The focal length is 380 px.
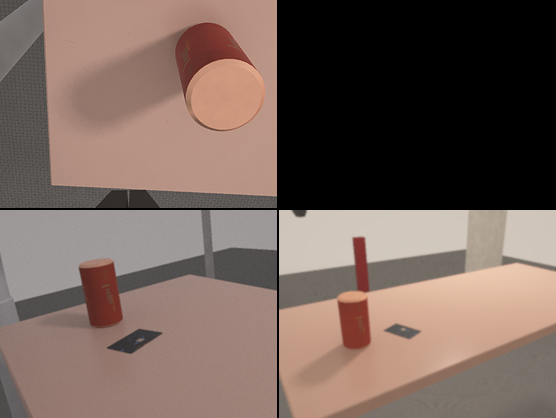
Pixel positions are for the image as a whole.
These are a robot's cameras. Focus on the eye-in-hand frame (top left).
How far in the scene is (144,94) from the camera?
0.445 metres

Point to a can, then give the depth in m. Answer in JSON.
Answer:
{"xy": [218, 78], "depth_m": 0.304}

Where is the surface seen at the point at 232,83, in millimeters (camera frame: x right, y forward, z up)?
(76, 306, 17)

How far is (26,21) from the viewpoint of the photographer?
0.956 meters

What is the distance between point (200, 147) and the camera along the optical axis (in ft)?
1.566

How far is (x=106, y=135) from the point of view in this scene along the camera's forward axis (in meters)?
0.470

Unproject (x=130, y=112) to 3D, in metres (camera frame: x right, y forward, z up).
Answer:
(-0.010, 0.456, -0.010)

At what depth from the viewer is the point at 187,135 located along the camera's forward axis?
1.539 ft

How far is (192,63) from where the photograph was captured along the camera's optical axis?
328 mm

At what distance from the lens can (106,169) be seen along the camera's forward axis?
1.618 feet

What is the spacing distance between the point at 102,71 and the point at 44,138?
3.750 ft

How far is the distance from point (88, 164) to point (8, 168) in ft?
3.929

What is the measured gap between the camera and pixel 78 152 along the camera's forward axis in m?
0.481
